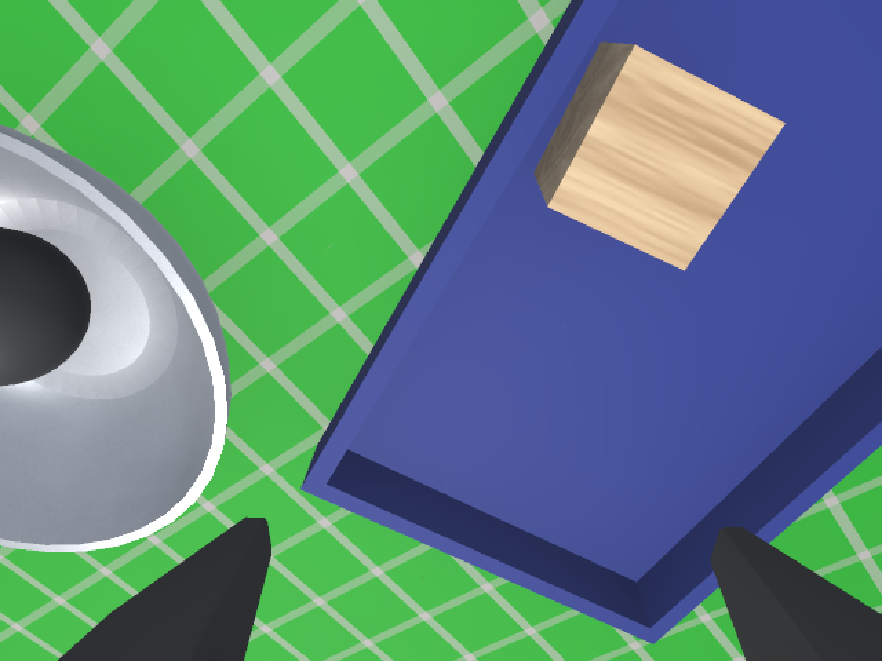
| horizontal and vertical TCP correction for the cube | right: 32 mm, then up: 70 mm |
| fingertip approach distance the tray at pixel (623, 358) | 72 mm |
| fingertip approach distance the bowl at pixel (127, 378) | 76 mm |
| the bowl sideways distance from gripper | left: 115 mm |
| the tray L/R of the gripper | right |
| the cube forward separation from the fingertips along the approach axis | 37 mm |
